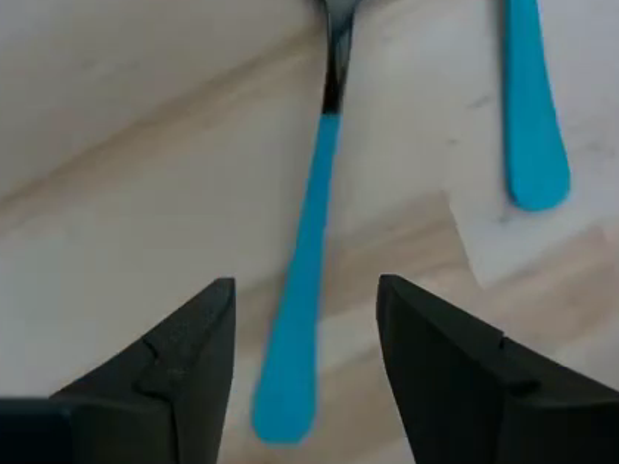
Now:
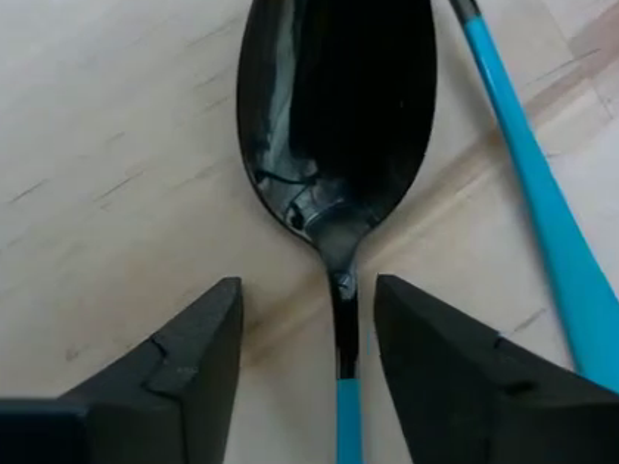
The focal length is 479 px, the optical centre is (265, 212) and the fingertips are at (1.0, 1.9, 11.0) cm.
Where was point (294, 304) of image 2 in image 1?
[293, 49]
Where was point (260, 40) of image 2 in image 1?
out of view
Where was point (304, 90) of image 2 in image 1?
out of view
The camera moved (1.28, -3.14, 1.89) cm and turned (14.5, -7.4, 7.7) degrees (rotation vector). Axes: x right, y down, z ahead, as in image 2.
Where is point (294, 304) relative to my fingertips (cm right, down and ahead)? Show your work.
Match in image 1: (293, 49)
Lens distortion: small
With the camera's turn undone = (293, 49) rotated by (-14.5, 7.4, -7.7) degrees = (339, 168)
Parallax in y = 168 - 304 = -136 px
Pixels from centre = 168 - 212 = -44 px
Depth = (focal length * move down - pixels from centre * move ahead) / parallax = (479 * (-3.14) - (-44) * 1.89) / (-136) = (-1504.06 - (-83.16)) / (-136) = -1420.9 / (-136) = 10.4 cm
Right of the camera = (x - centre x) * depth / focal length = (294 - 265) * 10.4 / 479 = 0.6 cm
Down from the camera = (y - centre y) * depth / focal length = (304 - 212) * 10.4 / 479 = 2.0 cm
Offset = (right, down, depth) - fingertips = (0.6, 2.0, 10.4) - (1.0, 1.9, 11.0) = (-0.4, 0.1, -0.6) cm
Would the fingertips close on that exact spot? yes
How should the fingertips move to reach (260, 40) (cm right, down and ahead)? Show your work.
Match in image 1: out of view, so can't triangulate
Depth by eye ≈ 9.0 cm
Right of the camera = (x - centre x) * depth / focal length = (260 - 265) * 9.0 / 479 = -0.1 cm
Down from the camera = (y - centre y) * depth / focal length = (40 - 212) * 9.0 / 479 = -3.2 cm
Offset = (right, down, depth) - fingertips = (-0.1, -3.2, 9.0) - (1.0, 1.9, 11.0) = (-1.1, -5.1, -2.0) cm
Would the fingertips close on that exact spot? no
